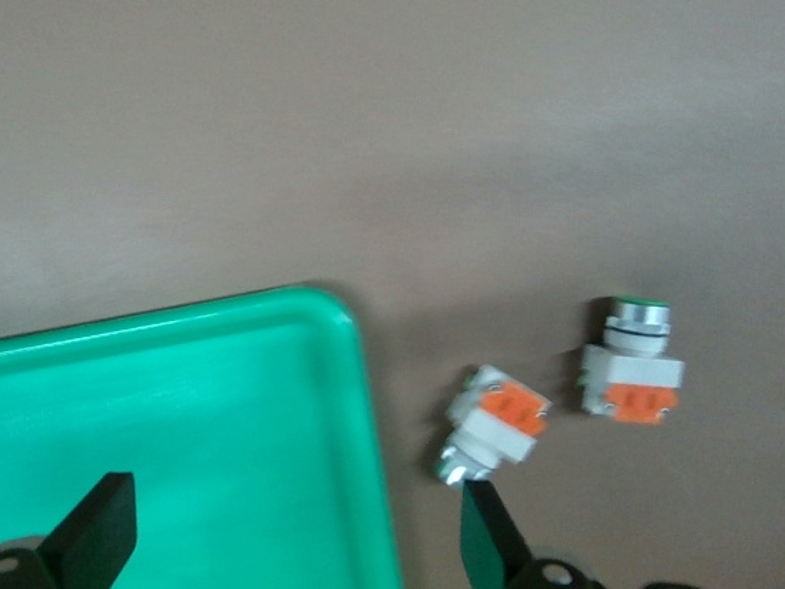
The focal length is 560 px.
From the camera's view, is it false that the orange block at (512, 403) is to the left of the gripper?
Yes

The orange block at (512, 403) sits toward which compass direction, west or east, if this photo was taken with the camera level and looking south?
West

